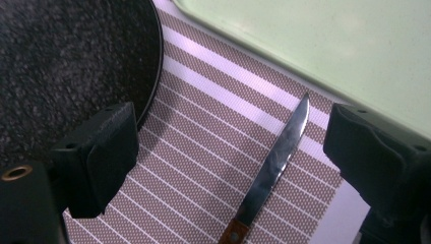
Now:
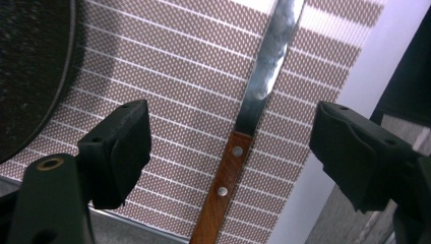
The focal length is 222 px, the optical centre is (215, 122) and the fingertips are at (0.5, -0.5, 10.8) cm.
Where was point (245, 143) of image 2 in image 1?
[241, 232]
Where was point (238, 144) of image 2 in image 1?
[235, 231]
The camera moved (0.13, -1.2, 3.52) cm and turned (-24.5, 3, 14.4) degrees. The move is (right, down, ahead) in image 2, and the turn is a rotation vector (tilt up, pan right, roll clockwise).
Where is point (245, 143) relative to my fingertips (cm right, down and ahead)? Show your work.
Match in image 1: (241, 232)
Lens distortion: small
Without the rotation = (241, 232) rotated by (24.5, -3, -14.4) degrees = (240, 123)
Disparity in y = 123 - 143 = -20 px
Pixels from centre = 123 - 122 = 1 px
Depth = (focal length * move down - pixels from centre * move ahead) / disparity = (222 * (-1.2) - 1 * 3.52) / (-20) = (-266.4 - 3.52) / (-20) = -269.92 / (-20) = 13.5 cm
Right of the camera = (x - centre x) * depth / focal length = (245 - 215) * 13.5 / 222 = 1.8 cm
Down from the camera = (y - centre y) * depth / focal length = (143 - 122) * 13.5 / 222 = 1.3 cm
From the fingertips = (right, down, depth) - fingertips = (1.8, 1.3, 13.5) - (0.5, -0.5, 10.8) = (1.3, 1.8, 2.7) cm
Would the fingertips close on that exact spot? no
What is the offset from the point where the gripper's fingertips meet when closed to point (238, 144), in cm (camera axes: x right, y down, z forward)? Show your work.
Match in image 1: (235, 231)
Lens distortion: small
Without the rotation = (235, 231) rotated by (24.5, -3, -14.4) degrees = (234, 123)
Disparity in y = 123 - 144 = -21 px
Pixels from centre = 123 - 122 = 1 px
Depth = (focal length * move down - pixels from centre * move ahead) / disparity = (222 * (-1.2) - 1 * 3.52) / (-21) = (-266.4 - 3.52) / (-21) = -269.92 / (-21) = 12.9 cm
Right of the camera = (x - centre x) * depth / focal length = (238 - 215) * 12.9 / 222 = 1.3 cm
Down from the camera = (y - centre y) * depth / focal length = (144 - 122) * 12.9 / 222 = 1.3 cm
From the fingertips = (right, down, depth) - fingertips = (1.3, 1.3, 12.9) - (0.5, -0.5, 10.8) = (0.8, 1.8, 2.1) cm
Would the fingertips close on that exact spot? no
